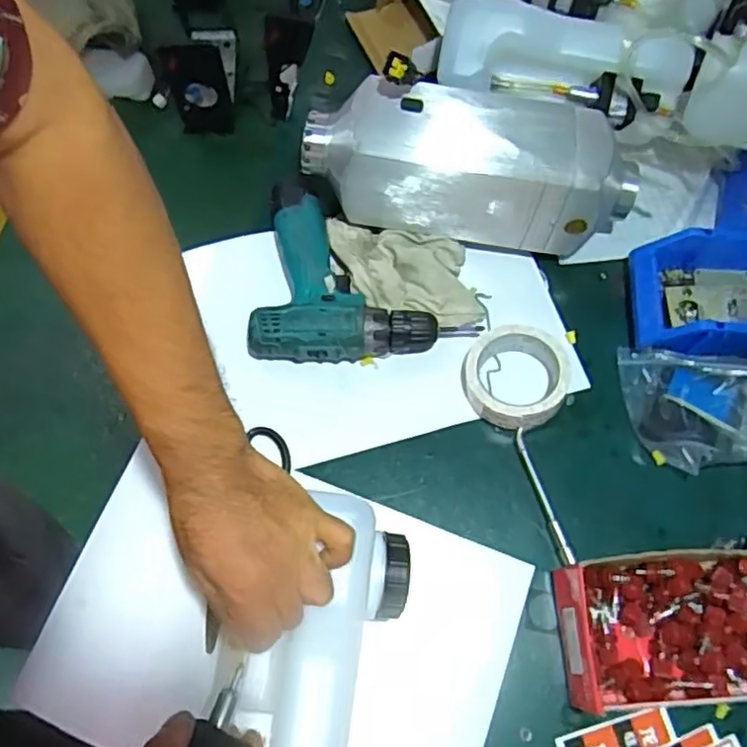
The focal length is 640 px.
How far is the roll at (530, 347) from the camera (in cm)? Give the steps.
Edge pixels: (460, 375), (571, 375)
Real size ≈ 10.9 cm
Size in pixels = 571 − 460 = 111 px
Distance from the camera = focal length × real size / size in pixels = 640 × 10.9 / 111 = 62.8 cm
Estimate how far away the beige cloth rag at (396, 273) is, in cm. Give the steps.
Edge pixels: (327, 220), (483, 322)
Real size ≈ 19.6 cm
Size in pixels = √((483 − 327)² + (322 − 220)²) = 186 px
Distance from the camera = focal length × real size / size in pixels = 640 × 19.6 / 186 = 67.4 cm
